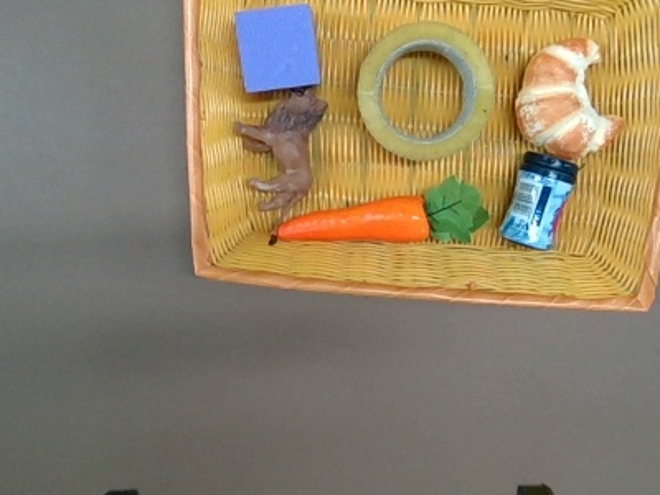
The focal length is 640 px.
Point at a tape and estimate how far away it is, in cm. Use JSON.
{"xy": [438, 38], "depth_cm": 51.1}
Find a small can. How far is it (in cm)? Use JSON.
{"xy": [546, 179], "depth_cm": 53.8}
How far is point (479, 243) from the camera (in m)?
0.587
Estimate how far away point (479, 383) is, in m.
0.614
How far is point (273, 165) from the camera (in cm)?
57.4
